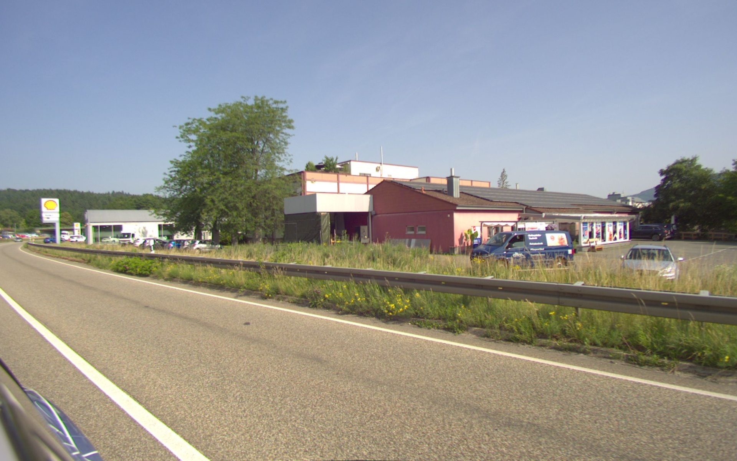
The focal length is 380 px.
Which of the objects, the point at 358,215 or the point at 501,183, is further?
the point at 501,183

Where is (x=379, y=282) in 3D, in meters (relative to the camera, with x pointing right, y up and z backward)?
(0.32, -1.00, -7.38)

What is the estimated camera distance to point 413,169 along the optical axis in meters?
66.9

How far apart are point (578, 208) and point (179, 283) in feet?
127

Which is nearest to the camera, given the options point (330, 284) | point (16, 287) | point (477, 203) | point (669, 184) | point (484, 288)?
point (484, 288)

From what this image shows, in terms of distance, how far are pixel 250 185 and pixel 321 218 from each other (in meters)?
10.3

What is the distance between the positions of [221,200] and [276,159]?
24.1 feet

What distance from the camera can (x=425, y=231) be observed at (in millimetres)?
30336

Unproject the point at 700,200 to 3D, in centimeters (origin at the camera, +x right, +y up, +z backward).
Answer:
(3916, 326, -4440)

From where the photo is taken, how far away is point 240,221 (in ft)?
123

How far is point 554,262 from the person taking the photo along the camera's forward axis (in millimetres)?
14361

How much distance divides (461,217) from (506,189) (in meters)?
43.3

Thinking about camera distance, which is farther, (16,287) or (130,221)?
(130,221)

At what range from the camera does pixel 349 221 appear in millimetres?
38270

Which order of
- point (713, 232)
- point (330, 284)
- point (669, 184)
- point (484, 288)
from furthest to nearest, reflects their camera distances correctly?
point (669, 184)
point (713, 232)
point (330, 284)
point (484, 288)

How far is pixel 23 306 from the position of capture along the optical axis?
871 centimetres

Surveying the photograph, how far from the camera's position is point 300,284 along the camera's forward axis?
352 inches

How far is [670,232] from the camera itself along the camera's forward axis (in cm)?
4302

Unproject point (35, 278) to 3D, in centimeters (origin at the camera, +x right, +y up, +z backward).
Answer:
(-1348, -196, -1577)

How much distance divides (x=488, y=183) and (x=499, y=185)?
9.82 ft

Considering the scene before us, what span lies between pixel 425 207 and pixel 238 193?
19875 millimetres

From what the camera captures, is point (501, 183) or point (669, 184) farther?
point (501, 183)

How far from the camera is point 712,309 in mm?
4209
